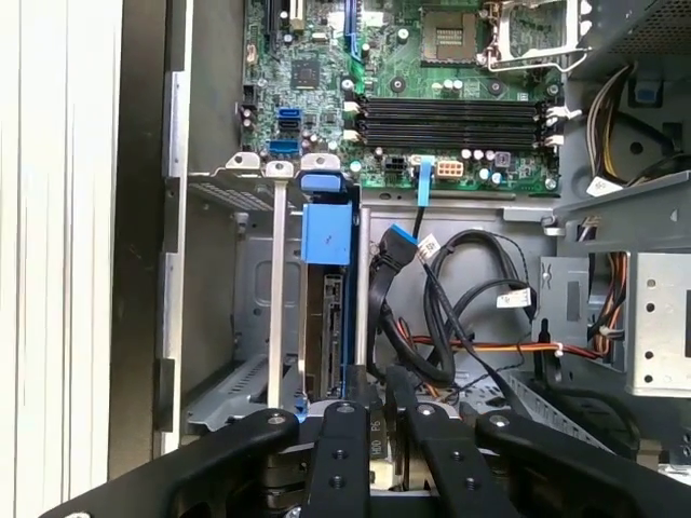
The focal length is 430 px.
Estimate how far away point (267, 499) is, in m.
0.106
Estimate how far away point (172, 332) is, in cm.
18.1
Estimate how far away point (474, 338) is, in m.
0.334
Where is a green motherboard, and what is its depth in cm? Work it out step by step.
Location: (327, 64)
Endpoints: (245, 86), (553, 99)
Apparent span = √((553 − 245)² + (99 − 86)²) = 308 px
Physical span ≈ 23.1 cm
Distance from the camera = focal length × physical span ÷ apparent span = 430 × 23.1 ÷ 308 = 32.2 cm
